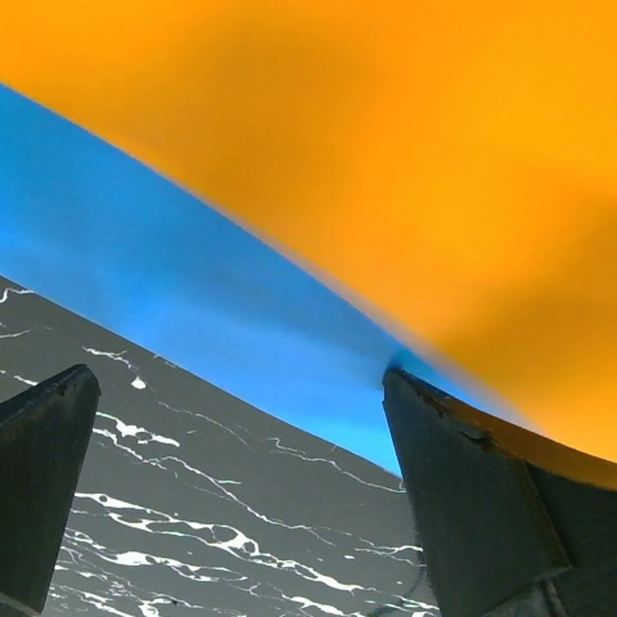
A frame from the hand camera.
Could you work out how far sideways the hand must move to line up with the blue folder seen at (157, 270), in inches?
1.0 to the left
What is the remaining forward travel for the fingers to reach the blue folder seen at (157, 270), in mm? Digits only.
20
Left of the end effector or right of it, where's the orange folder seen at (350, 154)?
right
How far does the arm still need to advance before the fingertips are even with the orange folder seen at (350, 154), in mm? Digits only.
17
